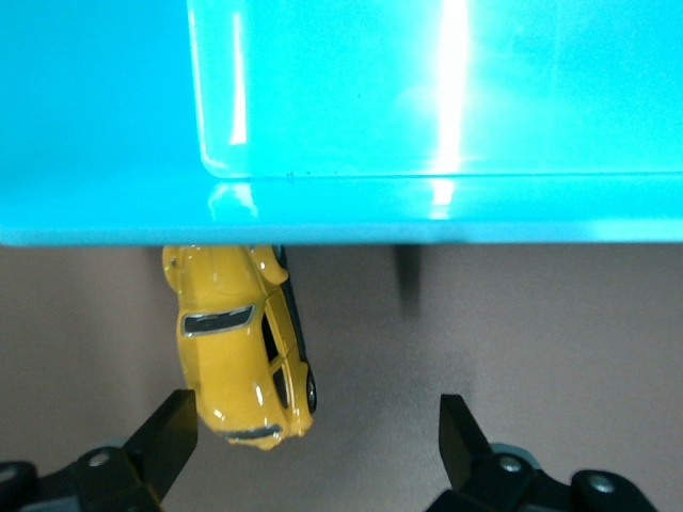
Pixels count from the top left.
To be in line with the yellow beetle car, the fingertips should slide 3 cm left.
